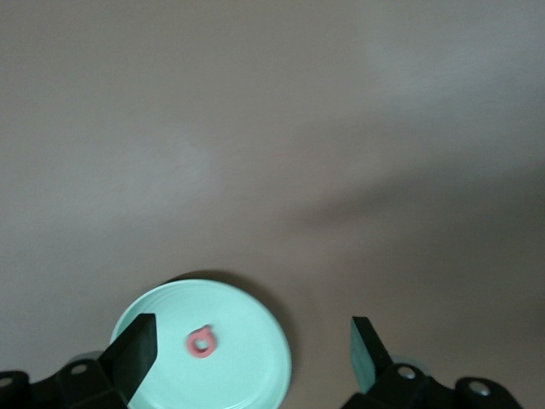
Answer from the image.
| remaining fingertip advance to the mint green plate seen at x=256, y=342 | 8.0 in. |
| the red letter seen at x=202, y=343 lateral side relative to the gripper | Left. |
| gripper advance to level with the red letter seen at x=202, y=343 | 8.1 in. |
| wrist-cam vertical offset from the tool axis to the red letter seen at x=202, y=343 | Down by 4.4 in. |
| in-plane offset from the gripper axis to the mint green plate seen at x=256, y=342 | Left by 0.4 in, then down by 4.3 in. |
